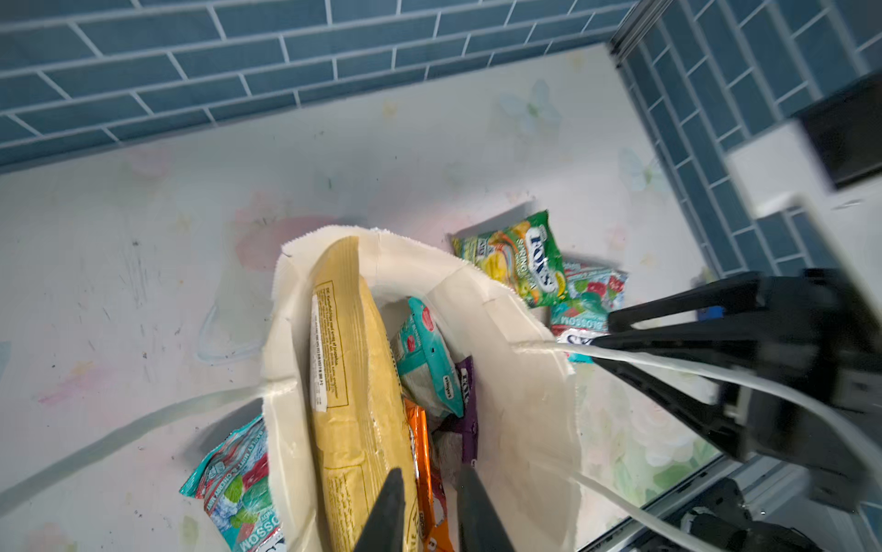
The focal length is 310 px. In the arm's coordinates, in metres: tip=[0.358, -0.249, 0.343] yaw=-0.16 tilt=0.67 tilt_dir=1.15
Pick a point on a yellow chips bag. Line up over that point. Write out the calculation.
Yellow chips bag: at (363, 435)
Going straight down, the gripper lands at: (394, 421)
Error right in the picture ≈ -0.018 m
Error up in the picture ≈ -0.006 m
Picture right, in the arm's axes = (cos(yaw), sin(yaw)) = (cos(-0.16), sin(-0.16)) = (0.987, -0.159)
Picture up, in the arm's axes = (-sin(yaw), cos(yaw)) = (0.159, 0.987)
Move = error right · picture right + error up · picture up = -0.018 · (0.987, -0.159) + (-0.006) · (0.159, 0.987) = (-0.019, -0.003) m
Goal = tip + move = (0.358, -0.249) + (-0.019, -0.003) = (0.339, -0.252) m
Length of the move = √((-0.019)² + (-0.003)²) = 0.019 m
Lined up to begin with (within 0.02 m)? 0.019 < 0.02, so yes
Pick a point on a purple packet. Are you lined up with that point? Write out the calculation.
Purple packet: at (455, 435)
Going straight down, the gripper lands at: (394, 421)
Error right in the picture ≈ 0.078 m
Error up in the picture ≈ -0.038 m
Picture right, in the arm's axes = (cos(yaw), sin(yaw)) = (cos(-0.16), sin(-0.16)) = (0.987, -0.159)
Picture up, in the arm's axes = (-sin(yaw), cos(yaw)) = (0.159, 0.987)
Move = error right · picture right + error up · picture up = 0.078 · (0.987, -0.159) + (-0.038) · (0.159, 0.987) = (0.071, -0.050) m
Goal = tip + move = (0.358, -0.249) + (0.071, -0.050) = (0.429, -0.299) m
Length of the move = √(0.071² + (-0.050)²) = 0.087 m
Lined up (within 0.02 m)? 0.087 ≥ 0.02, so no
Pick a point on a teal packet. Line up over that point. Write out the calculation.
Teal packet: at (421, 353)
Going straight down, the gripper lands at: (394, 421)
Error right in the picture ≈ 0.045 m
Error up in the picture ≈ 0.042 m
Picture right, in the arm's axes = (cos(yaw), sin(yaw)) = (cos(-0.16), sin(-0.16)) = (0.987, -0.159)
Picture up, in the arm's axes = (-sin(yaw), cos(yaw)) = (0.159, 0.987)
Move = error right · picture right + error up · picture up = 0.045 · (0.987, -0.159) + 0.042 · (0.159, 0.987) = (0.051, 0.034) m
Goal = tip + move = (0.358, -0.249) + (0.051, 0.034) = (0.409, -0.215) m
Length of the move = √(0.051² + 0.034²) = 0.061 m
Lined up to begin with (within 0.02 m)? 0.061 ≥ 0.02, so no
